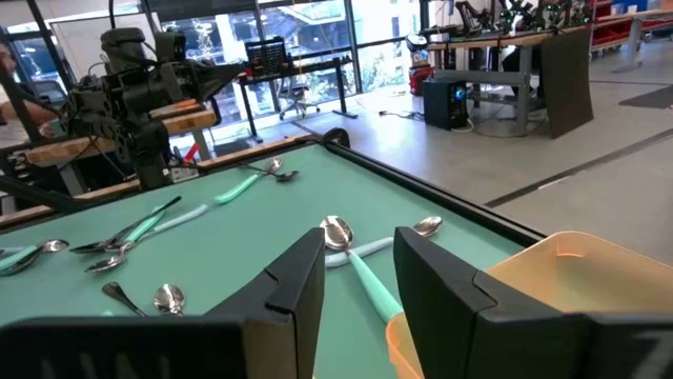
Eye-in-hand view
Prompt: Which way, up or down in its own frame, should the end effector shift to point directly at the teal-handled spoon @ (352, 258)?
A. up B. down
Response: B. down

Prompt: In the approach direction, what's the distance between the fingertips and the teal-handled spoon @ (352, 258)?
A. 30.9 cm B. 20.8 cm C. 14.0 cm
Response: B. 20.8 cm

